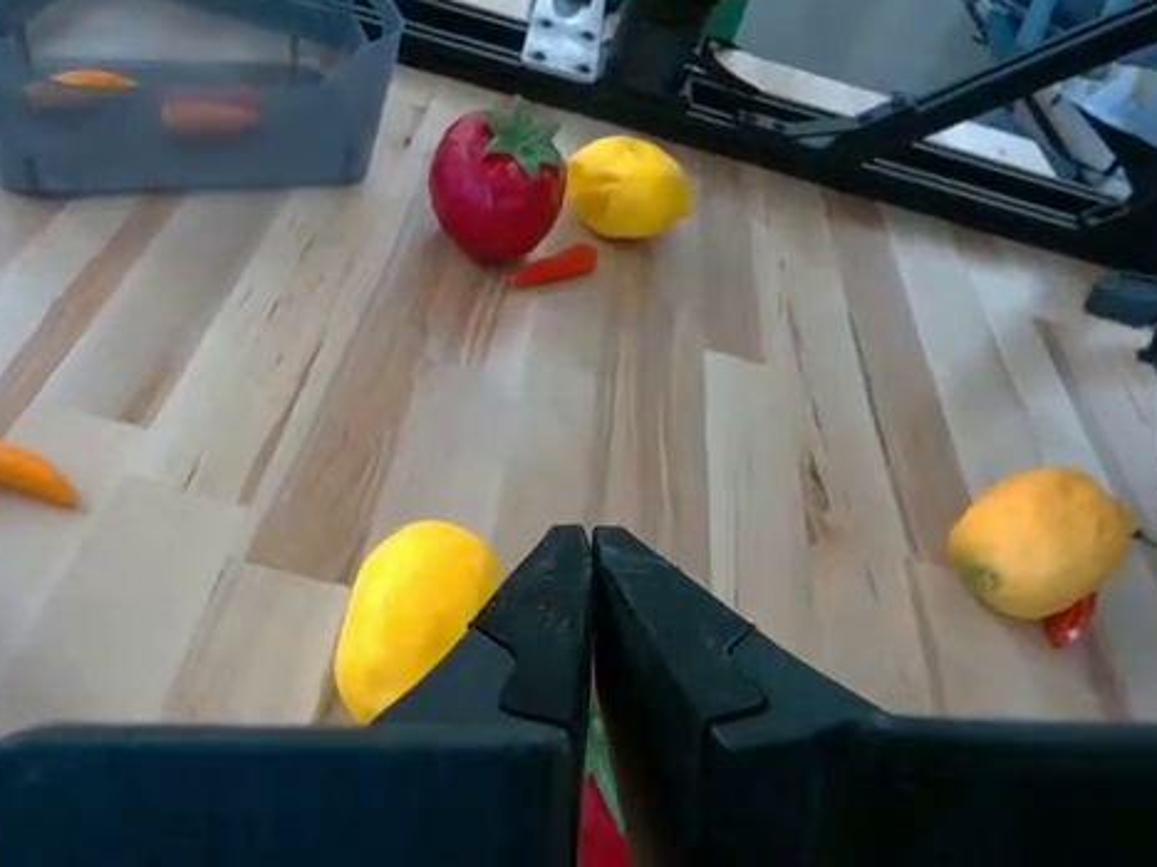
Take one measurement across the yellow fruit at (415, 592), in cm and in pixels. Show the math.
True size ≈ 6.0 cm
Opposite edges: (340, 697), (462, 528)
Size in pixels = √((462 - 340)² + (697 - 528)²) = 208 px
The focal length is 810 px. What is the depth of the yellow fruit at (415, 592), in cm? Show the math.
Depth = focal length · true size / size in pixels = 810 · 6.0 / 208 = 23.4 cm
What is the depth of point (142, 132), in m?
0.36
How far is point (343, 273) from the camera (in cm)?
37.8
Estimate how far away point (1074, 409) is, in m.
0.44
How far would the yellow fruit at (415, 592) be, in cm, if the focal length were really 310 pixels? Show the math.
Depth = focal length · true size / size in pixels = 310 · 6.0 / 208 = 8.9 cm
